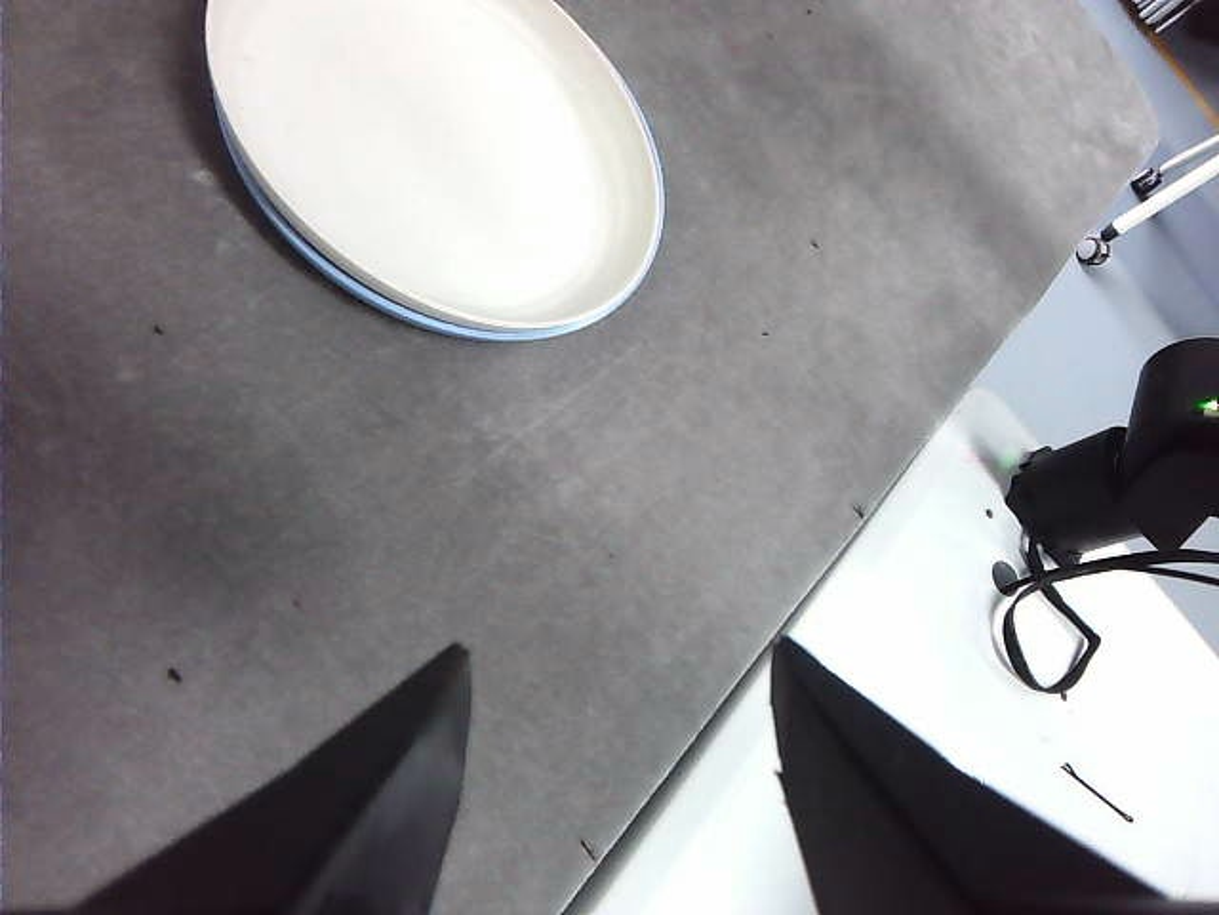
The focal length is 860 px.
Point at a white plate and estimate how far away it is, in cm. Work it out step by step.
Location: (435, 157)
Opposite edges: (239, 170), (661, 170)
Apparent size = 661 - 239 = 422 px
Physical size: about 19.3 cm
Distance = focal length * physical size / apparent size = 860 * 19.3 / 422 = 39.3 cm
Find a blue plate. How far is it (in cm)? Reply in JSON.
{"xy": [353, 286], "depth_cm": 33.8}
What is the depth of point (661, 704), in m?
0.361
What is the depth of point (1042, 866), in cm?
6.9
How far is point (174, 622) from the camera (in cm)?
28.3
